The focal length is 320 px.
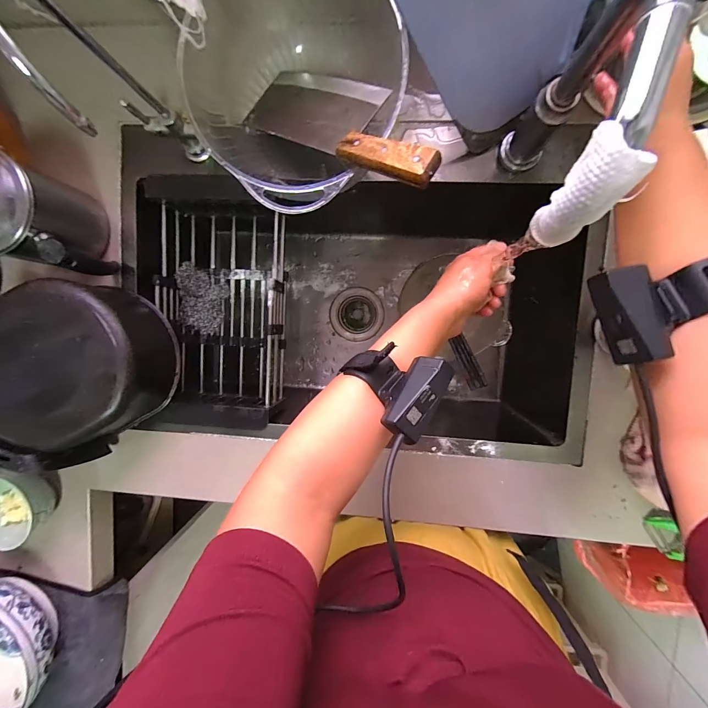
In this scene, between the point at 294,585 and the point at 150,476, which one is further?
the point at 150,476

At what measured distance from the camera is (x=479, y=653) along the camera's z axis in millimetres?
251

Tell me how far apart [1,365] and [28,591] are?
386 millimetres

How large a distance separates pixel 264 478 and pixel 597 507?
0.474m

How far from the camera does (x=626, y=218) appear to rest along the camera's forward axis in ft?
0.882

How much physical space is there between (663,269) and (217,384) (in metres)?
0.576

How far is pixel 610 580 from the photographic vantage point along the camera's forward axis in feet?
1.781

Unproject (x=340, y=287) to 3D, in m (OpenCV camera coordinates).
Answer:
(-0.027, -0.135, 0.647)

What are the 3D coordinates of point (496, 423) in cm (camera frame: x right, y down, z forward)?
(27.8, 13.6, 62.2)

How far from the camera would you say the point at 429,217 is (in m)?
0.577

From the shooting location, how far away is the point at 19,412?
377 mm

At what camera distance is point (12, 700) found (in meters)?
0.499

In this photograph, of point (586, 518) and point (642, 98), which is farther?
point (586, 518)

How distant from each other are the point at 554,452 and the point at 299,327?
19.31 inches

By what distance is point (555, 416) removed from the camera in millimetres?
460

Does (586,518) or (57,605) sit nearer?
(586,518)

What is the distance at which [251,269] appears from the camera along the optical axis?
535 mm

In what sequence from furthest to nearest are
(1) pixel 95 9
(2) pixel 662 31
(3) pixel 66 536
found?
1. (3) pixel 66 536
2. (1) pixel 95 9
3. (2) pixel 662 31

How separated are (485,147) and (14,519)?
2.880 feet

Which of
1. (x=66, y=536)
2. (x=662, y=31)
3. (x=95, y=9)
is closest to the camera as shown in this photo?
(x=662, y=31)

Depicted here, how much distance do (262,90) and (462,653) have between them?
658mm

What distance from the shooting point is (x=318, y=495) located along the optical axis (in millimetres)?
234

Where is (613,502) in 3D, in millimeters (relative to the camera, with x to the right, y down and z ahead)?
(357, 204, 437)
